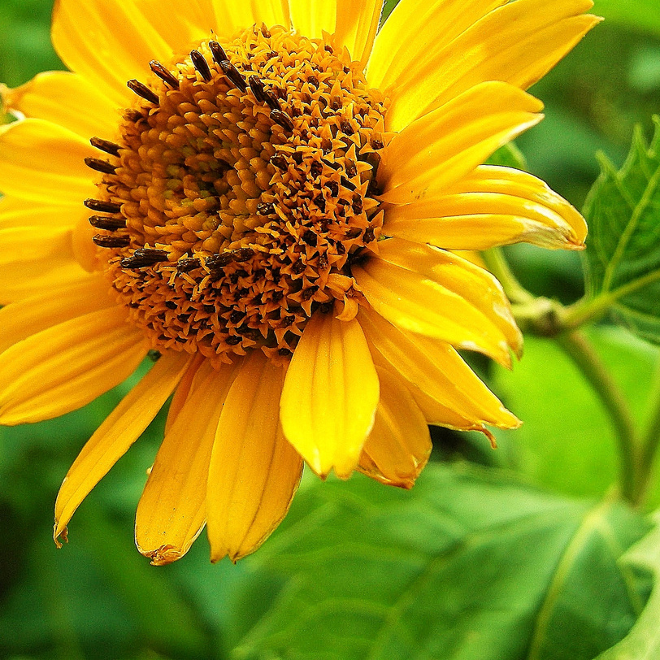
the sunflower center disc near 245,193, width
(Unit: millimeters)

~32 mm

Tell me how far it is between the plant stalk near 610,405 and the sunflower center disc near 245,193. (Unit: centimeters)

~4.7 cm

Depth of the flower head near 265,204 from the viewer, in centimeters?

~12.8 cm

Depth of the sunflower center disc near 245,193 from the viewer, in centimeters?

~13.1 cm

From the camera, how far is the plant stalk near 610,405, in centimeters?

~14.5 cm

